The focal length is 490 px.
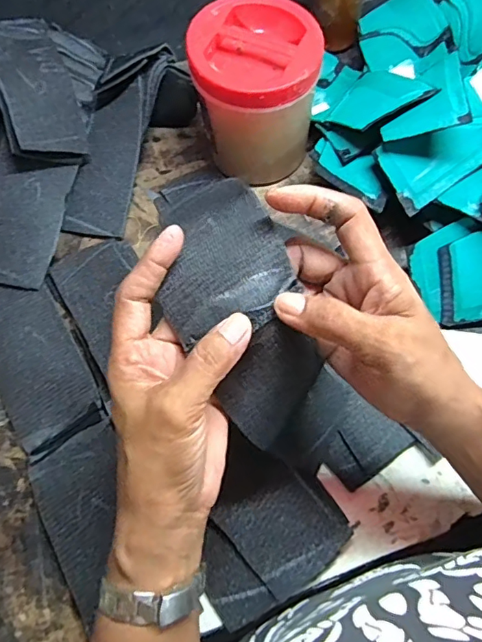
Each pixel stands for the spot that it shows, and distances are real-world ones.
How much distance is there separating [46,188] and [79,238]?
0.061 metres

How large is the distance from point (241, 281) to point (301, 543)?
201 millimetres

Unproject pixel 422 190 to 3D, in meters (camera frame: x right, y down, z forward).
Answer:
(0.162, -0.117, 0.434)

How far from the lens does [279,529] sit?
1.166 ft

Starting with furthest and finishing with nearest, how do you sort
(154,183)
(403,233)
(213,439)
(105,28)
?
1. (105,28)
2. (154,183)
3. (403,233)
4. (213,439)

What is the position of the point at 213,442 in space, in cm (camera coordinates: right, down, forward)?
(-1.6, 6.9, 28.4)

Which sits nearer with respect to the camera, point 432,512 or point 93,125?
point 432,512

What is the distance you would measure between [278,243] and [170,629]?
0.207m

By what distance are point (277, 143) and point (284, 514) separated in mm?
336

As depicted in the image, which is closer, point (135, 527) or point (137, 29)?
point (135, 527)

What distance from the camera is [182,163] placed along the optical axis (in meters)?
0.550

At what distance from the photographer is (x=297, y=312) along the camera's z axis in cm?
25.3

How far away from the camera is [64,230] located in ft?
1.691

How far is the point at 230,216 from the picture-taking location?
0.288 m

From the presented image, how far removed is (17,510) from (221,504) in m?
0.175

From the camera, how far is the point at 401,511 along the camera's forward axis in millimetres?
372

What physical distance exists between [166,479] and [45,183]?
38.0 centimetres

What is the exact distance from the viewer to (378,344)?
0.772ft

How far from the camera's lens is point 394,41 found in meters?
0.527

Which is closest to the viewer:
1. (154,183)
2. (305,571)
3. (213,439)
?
(213,439)

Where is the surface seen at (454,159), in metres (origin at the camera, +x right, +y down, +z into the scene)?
(0.194, -0.147, 0.440)

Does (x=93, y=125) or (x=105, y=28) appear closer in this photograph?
(x=93, y=125)

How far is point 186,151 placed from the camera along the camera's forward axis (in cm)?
56.6
